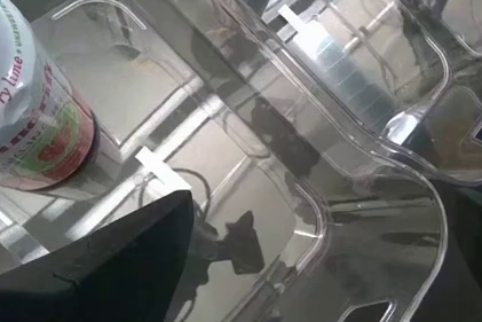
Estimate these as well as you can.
Where does the pinkish can at (x=7, y=128) sit, left or right, with respect to the gripper?
left

In gripper-forward terms, how far away is the pinkish can at (x=7, y=128) from the tips in m?
about 0.016 m

